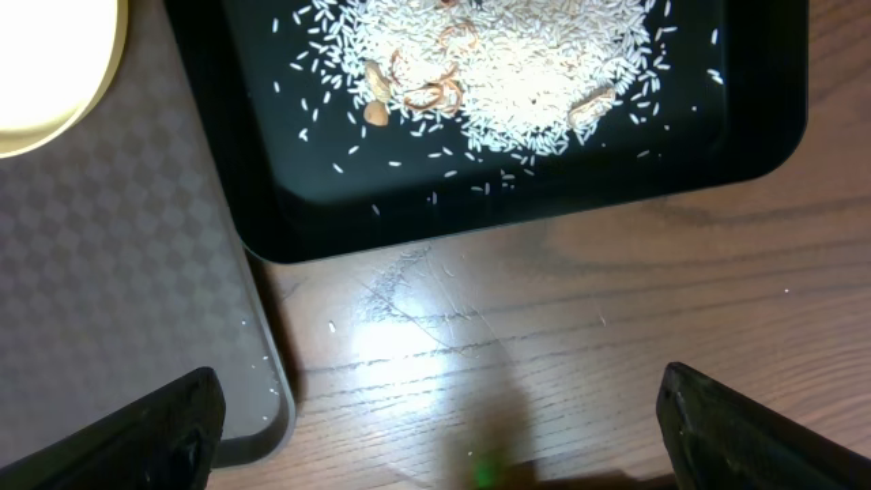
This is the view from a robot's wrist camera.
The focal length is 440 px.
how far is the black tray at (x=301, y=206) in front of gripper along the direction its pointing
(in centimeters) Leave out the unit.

17.0

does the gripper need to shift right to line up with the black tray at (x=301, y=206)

no

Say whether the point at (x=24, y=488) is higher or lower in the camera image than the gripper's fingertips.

lower

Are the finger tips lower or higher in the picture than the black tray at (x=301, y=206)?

lower

